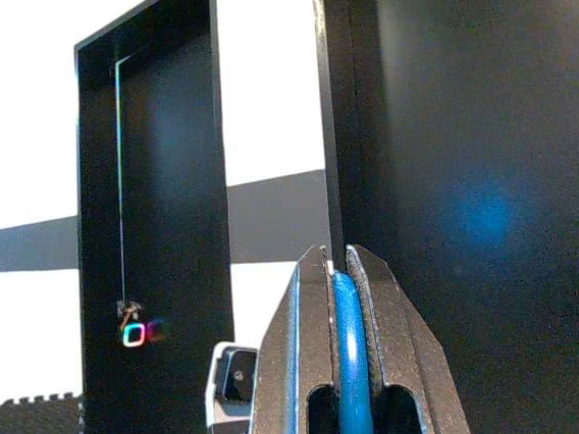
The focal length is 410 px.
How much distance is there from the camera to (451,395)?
0.224ft

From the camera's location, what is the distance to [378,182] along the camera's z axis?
3.068 feet

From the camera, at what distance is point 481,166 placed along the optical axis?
2.703ft

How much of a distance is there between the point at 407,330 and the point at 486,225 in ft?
2.734

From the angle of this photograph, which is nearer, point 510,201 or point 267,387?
point 267,387

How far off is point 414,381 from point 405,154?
88.5cm

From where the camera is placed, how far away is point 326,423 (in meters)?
0.066

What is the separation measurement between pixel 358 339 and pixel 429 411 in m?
0.017

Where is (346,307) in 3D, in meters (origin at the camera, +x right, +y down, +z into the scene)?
(0.011, 0.018, 0.082)

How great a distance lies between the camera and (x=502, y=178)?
80.5 cm

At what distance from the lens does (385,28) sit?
938 mm

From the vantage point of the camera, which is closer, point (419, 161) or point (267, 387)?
point (267, 387)

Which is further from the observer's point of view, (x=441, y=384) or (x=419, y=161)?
(x=419, y=161)

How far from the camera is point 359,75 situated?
38.33 inches

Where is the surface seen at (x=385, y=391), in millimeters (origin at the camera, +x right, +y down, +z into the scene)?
(16, 28, 67)

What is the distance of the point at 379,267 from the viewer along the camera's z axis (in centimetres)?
9.6

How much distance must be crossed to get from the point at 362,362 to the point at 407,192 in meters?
0.866

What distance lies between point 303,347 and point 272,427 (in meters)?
0.014

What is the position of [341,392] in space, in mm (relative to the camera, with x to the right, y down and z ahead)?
(8, 28, 67)

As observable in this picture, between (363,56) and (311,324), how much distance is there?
993 millimetres

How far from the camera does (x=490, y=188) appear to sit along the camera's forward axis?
81.7 centimetres
